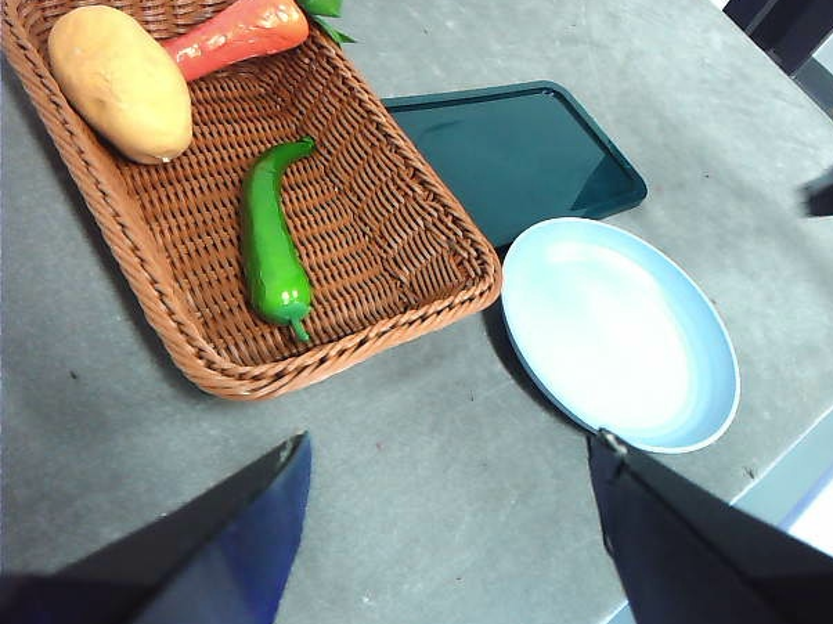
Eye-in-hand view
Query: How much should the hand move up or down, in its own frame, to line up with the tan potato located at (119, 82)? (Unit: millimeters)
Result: It's 75 millimeters up in the gripper's frame.
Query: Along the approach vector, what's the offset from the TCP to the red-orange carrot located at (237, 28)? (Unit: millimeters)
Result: Roughly 329 millimeters ahead of the tips.
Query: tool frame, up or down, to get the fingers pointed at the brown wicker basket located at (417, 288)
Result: You'd move down.
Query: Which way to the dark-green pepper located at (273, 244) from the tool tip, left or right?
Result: Left, I think.
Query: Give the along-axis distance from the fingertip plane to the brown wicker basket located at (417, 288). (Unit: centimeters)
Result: Still 27.1 centimeters.
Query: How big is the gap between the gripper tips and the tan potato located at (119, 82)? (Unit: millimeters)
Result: 310 millimeters away.
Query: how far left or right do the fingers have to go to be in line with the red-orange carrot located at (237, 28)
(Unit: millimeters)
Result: My estimate is 138 millimeters to the left.
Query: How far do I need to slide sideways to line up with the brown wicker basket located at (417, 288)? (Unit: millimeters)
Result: Approximately 23 millimeters to the left.
